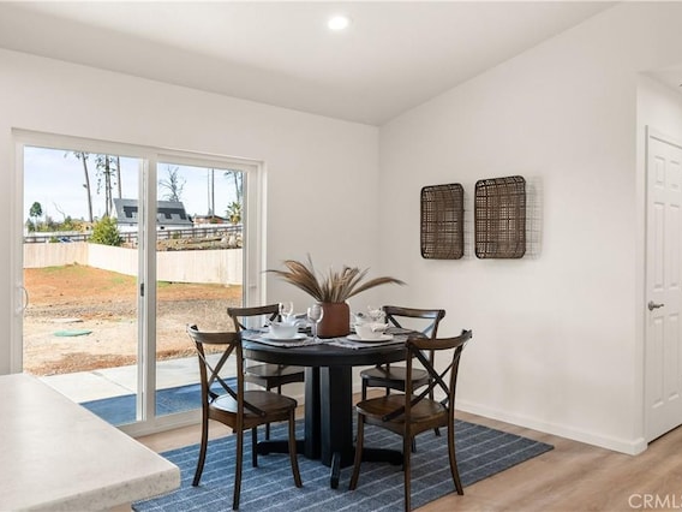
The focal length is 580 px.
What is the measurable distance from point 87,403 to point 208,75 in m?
2.35

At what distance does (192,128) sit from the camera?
4151 mm

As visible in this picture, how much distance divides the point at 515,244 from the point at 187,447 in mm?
2683

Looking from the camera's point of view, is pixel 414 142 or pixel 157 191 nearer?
pixel 157 191

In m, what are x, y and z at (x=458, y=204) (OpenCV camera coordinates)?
(0.95, -0.41, 4.66)

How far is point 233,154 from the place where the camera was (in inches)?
173

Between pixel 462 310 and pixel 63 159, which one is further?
pixel 462 310

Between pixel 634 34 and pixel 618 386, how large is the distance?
2.25 metres

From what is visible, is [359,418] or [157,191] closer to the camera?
[359,418]

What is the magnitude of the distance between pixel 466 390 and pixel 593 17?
9.45ft

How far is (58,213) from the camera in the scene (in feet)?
11.9

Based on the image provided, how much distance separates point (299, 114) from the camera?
481 centimetres

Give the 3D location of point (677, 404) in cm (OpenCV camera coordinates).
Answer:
(245, 108, 419)

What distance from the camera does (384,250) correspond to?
211 inches

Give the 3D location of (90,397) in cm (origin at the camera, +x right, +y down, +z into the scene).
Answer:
(-165, 93, 381)

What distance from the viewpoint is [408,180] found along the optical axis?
514cm

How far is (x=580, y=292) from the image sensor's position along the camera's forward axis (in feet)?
12.9

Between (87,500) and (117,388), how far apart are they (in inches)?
133

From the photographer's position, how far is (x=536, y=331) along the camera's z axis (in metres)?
4.20

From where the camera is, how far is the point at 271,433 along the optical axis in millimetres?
4028

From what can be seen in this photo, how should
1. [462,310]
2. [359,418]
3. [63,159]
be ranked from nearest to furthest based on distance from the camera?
[359,418] < [63,159] < [462,310]

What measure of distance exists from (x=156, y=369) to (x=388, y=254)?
2.29m

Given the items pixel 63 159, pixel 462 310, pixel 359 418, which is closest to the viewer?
pixel 359 418
